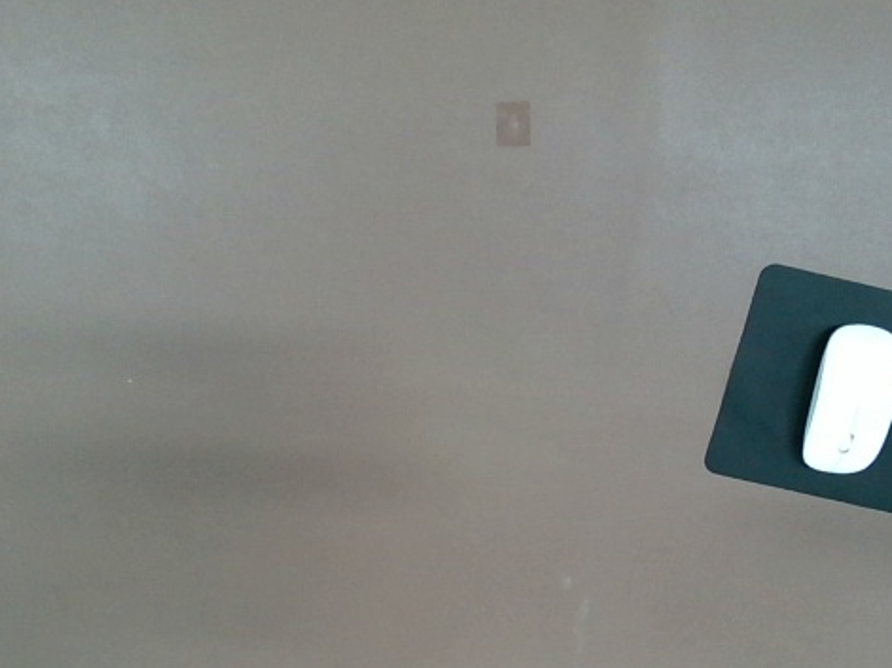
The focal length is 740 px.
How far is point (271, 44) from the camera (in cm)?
50.5
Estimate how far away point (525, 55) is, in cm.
50.2
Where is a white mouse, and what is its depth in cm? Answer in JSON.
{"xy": [856, 388], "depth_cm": 52.4}
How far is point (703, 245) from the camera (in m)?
0.528
